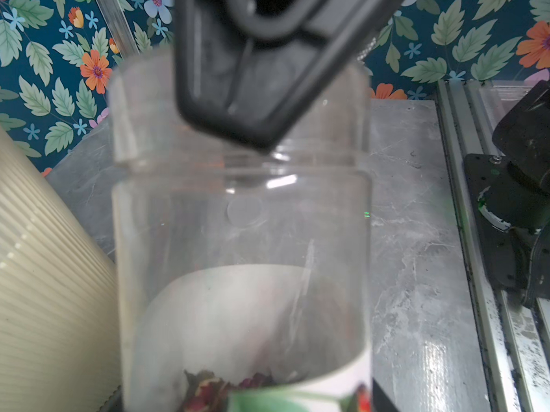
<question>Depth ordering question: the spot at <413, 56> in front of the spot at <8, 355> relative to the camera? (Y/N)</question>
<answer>N</answer>
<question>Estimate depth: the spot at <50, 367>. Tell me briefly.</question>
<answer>About 20 cm.</answer>
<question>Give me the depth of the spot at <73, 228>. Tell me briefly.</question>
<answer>20 cm.</answer>
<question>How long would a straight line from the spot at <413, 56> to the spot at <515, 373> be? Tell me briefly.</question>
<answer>51 cm</answer>
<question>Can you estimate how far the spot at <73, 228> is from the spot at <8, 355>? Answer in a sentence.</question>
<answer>They're about 9 cm apart.</answer>
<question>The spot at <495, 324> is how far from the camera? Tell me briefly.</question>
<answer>Depth: 29 cm.</answer>
